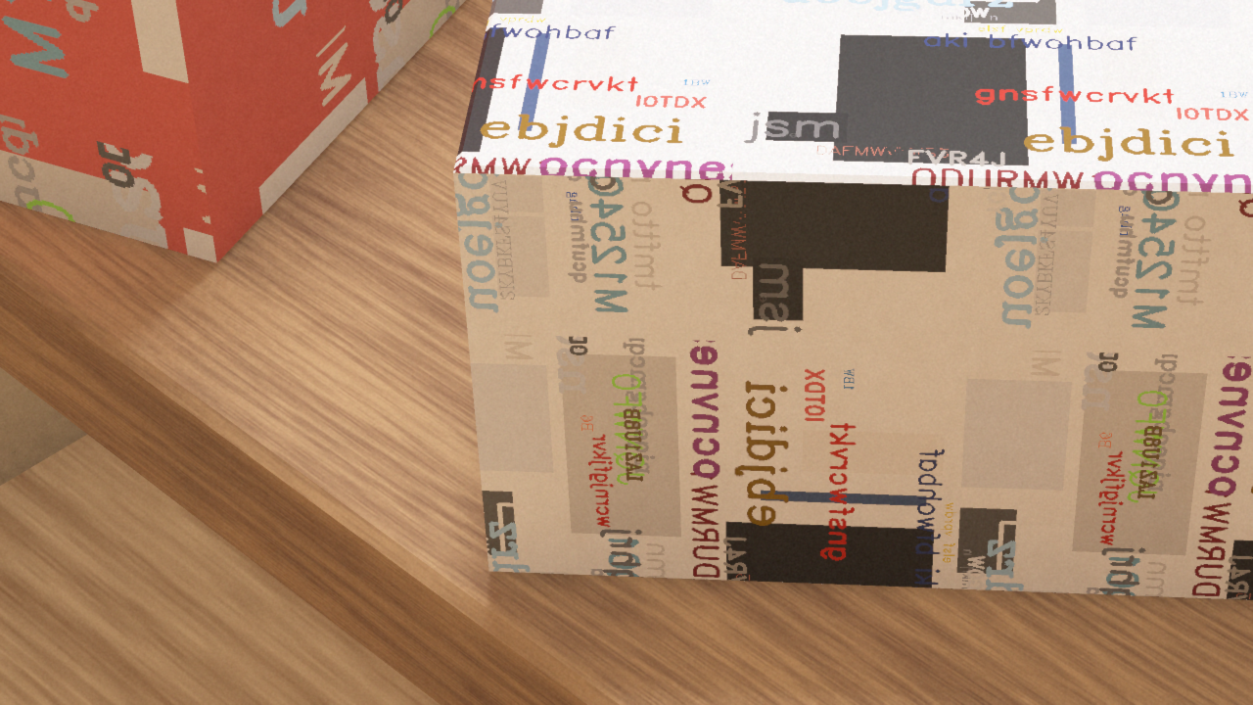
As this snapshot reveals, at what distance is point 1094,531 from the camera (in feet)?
1.406

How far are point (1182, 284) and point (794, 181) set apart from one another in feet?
0.181

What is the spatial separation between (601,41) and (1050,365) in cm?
7.9

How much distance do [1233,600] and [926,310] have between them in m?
0.072

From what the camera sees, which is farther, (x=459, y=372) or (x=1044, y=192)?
(x=459, y=372)

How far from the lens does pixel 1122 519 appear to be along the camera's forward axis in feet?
1.400

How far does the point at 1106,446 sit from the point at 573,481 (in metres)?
0.078

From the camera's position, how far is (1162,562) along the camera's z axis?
0.431 meters

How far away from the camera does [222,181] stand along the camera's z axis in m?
0.501

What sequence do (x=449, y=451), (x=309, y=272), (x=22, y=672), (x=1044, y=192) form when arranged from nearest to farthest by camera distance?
1. (x=1044, y=192)
2. (x=449, y=451)
3. (x=309, y=272)
4. (x=22, y=672)

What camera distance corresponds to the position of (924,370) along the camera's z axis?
41.2 cm

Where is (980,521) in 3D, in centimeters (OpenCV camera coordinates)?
(5.2, 2.5, 42.9)

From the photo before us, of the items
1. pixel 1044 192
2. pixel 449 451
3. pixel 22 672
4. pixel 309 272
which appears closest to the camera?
pixel 1044 192

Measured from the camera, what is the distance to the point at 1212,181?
0.388m

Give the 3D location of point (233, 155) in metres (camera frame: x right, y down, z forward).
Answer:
(-0.068, -0.034, 0.502)

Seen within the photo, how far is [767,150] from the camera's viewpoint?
39.7 cm

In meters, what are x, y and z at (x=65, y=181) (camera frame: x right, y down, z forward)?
(-0.098, -0.030, 0.512)

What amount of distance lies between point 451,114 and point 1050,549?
16.2cm

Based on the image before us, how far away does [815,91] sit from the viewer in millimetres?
408

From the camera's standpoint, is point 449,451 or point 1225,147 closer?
point 1225,147

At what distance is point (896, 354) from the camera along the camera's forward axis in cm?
41.1

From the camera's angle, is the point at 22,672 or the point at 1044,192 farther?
the point at 22,672
